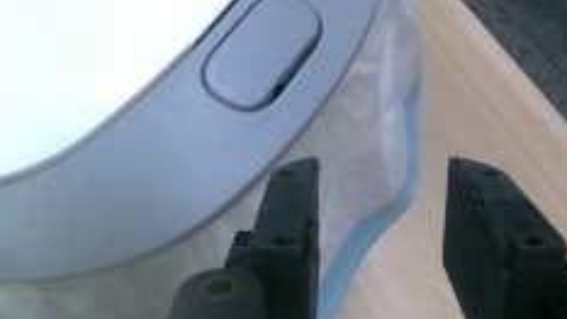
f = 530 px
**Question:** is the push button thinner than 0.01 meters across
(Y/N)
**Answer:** N

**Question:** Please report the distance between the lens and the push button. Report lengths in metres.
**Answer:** 0.147

